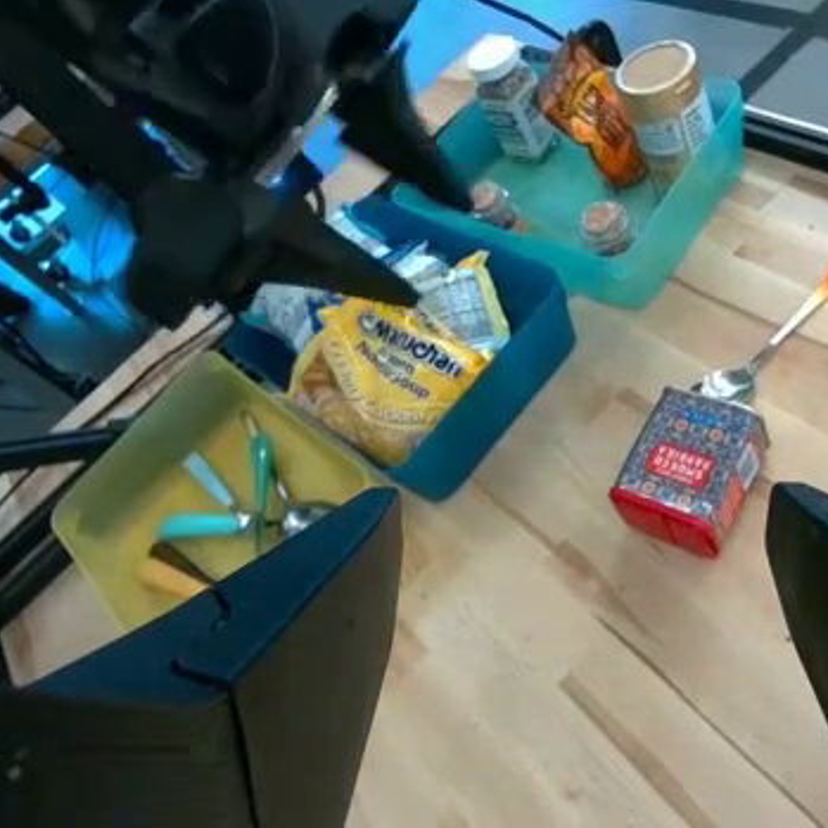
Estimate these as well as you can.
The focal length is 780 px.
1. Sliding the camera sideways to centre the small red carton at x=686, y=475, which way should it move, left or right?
Right
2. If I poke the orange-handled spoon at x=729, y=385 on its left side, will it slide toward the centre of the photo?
No
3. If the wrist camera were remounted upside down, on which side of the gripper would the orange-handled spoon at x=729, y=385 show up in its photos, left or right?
Left
